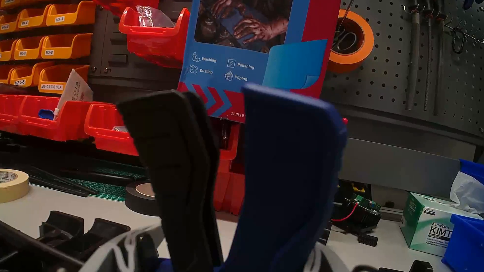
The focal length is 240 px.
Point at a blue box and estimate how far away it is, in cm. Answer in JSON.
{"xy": [259, 16], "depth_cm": 27.0}
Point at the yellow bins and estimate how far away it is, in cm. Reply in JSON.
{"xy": [36, 41], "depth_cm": 51.6}
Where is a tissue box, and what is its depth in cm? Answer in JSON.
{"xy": [432, 229], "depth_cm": 32.1}
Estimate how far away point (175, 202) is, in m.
0.09
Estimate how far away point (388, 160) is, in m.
0.43
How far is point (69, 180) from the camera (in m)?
0.42
